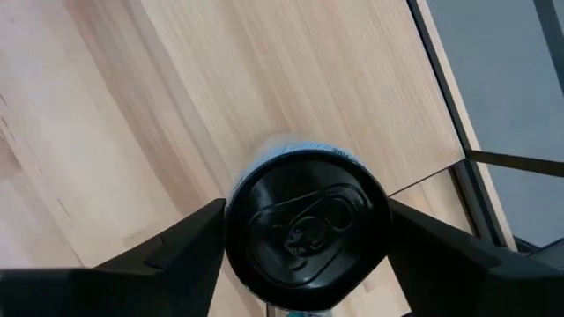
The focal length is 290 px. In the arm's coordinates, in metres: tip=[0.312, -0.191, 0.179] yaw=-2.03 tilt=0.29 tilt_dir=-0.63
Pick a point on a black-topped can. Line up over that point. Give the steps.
Black-topped can: pixel (303, 231)
Going straight down, the gripper lands at: (307, 209)
Offset right in the image ≈ -0.003 m
Offset up in the image ≈ -0.003 m
Image right, in the arm's axes = (cos(yaw), sin(yaw)) = (cos(-2.03), sin(-2.03)) = (-0.443, -0.896)
Image up, in the arm's axes = (-sin(yaw), cos(yaw)) = (0.896, -0.443)
Move = offset right * image right + offset up * image up = -0.003 * (-0.443, -0.896) + (-0.003) * (0.896, -0.443) = (-0.001, 0.004) m
New position = tip + move = (0.312, -0.191) + (-0.001, 0.004) = (0.311, -0.187) m
Distance to move = sqrt((-0.001)^2 + 0.004^2) = 0.004 m
Lined up before the move (within 0.02 m)? 0.004 < 0.02, so yes
